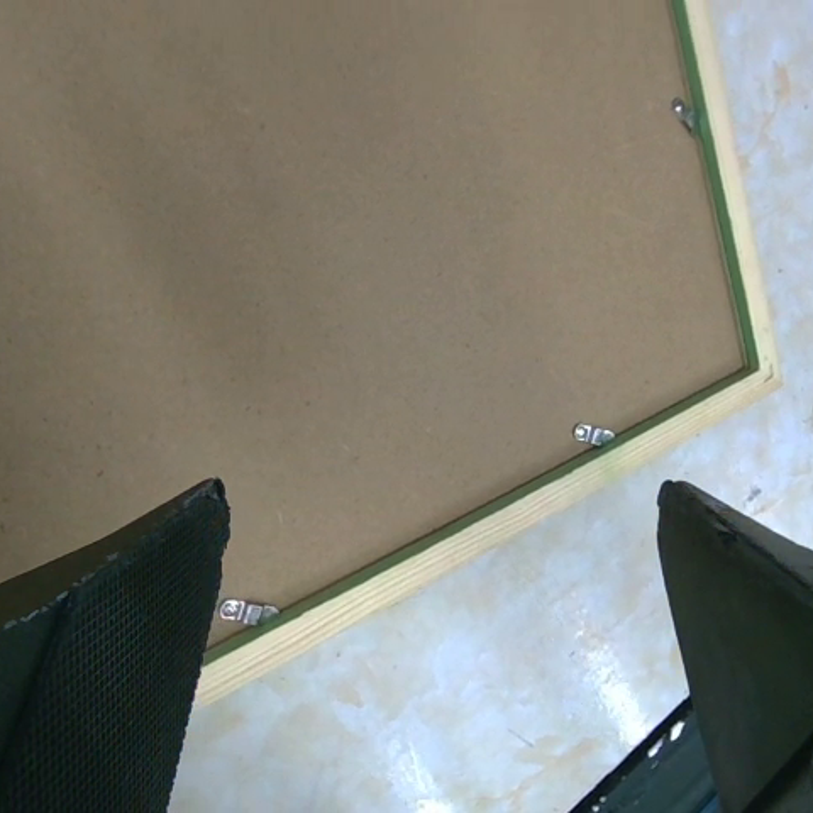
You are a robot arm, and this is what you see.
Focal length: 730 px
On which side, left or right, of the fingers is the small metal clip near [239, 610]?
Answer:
Left.
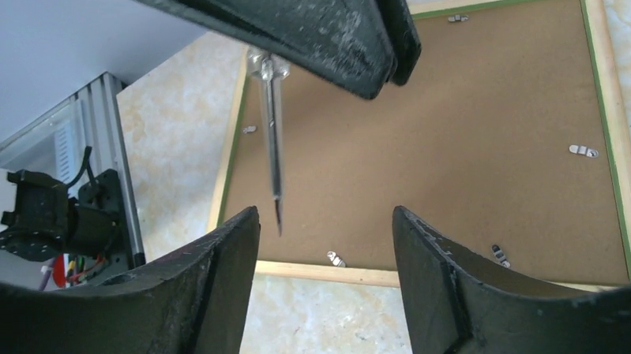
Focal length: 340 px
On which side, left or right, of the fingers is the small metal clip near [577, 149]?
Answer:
Right.
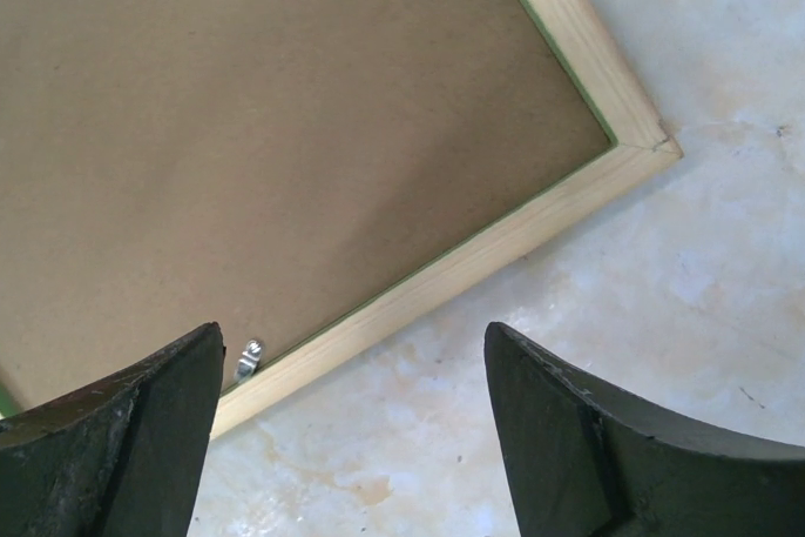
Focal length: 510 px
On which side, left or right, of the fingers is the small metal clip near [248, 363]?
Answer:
Left.
